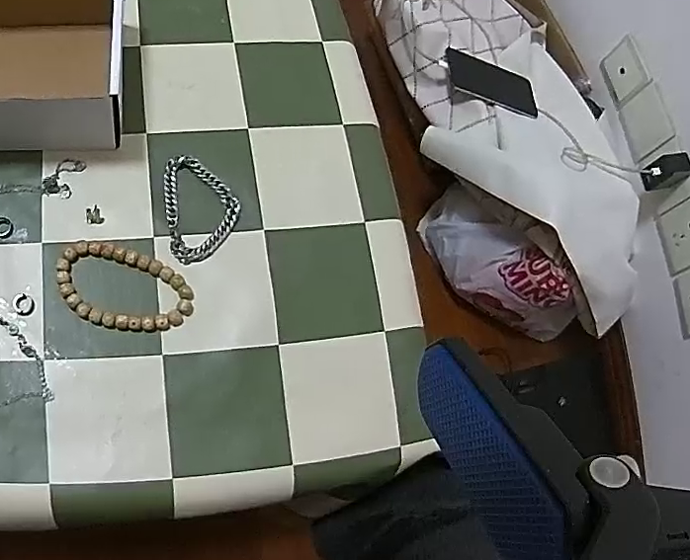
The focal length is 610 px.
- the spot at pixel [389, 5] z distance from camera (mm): 858
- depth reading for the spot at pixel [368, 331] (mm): 427
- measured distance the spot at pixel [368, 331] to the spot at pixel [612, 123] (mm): 688
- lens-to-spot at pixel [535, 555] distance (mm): 83
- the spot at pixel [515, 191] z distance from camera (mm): 753
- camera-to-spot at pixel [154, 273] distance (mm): 386
